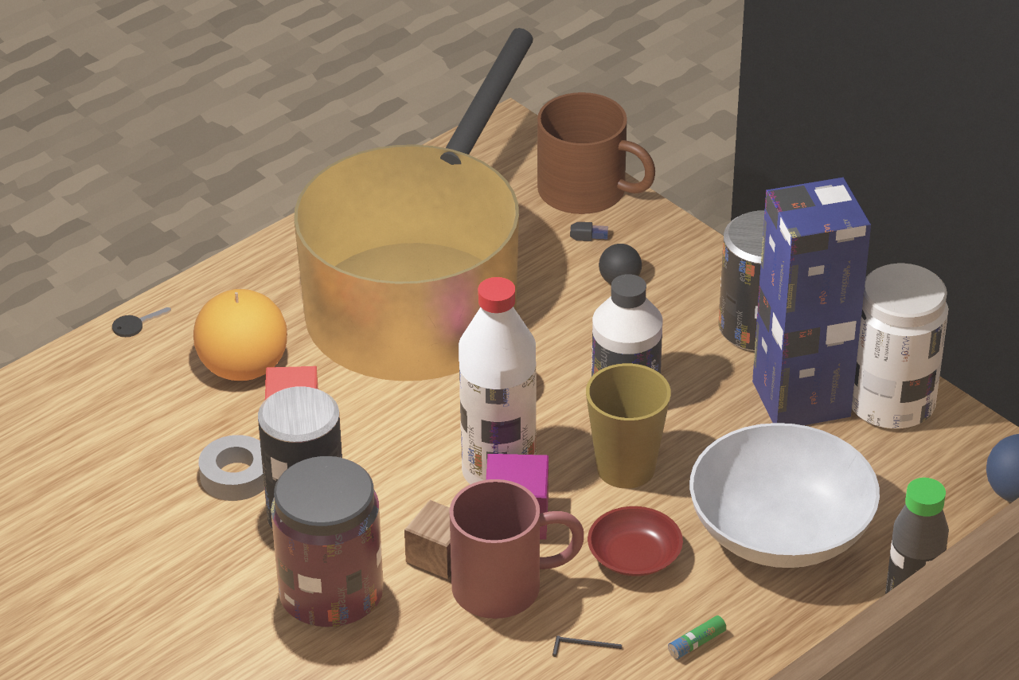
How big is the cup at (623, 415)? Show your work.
Real size ≈ 10.4 cm
Opposite edges: (609, 484), (634, 364)
Size in pixels = √((634 − 609)² + (484 − 364)²) = 123 px
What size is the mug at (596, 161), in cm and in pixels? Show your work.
Real size ≈ 11.5 cm
Opposite edges: (596, 94), (596, 212)
Size in pixels = 212 − 94 = 118 px
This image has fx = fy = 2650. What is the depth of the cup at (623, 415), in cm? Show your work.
Depth = focal length × real size / size in pixels = 2650 × 10.4 / 123 = 224.1 cm
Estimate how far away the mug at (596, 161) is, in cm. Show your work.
Depth = focal length × real size / size in pixels = 2650 × 11.5 / 118 = 258.3 cm
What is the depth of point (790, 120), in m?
2.929
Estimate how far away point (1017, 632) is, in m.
1.751
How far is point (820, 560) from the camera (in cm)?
214.1
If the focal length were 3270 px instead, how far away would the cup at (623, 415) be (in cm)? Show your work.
Depth = focal length × real size / size in pixels = 3270 × 10.4 / 123 = 276.5 cm
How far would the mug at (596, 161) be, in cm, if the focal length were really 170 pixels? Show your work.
Depth = focal length × real size / size in pixels = 170 × 11.5 / 118 = 16.6 cm
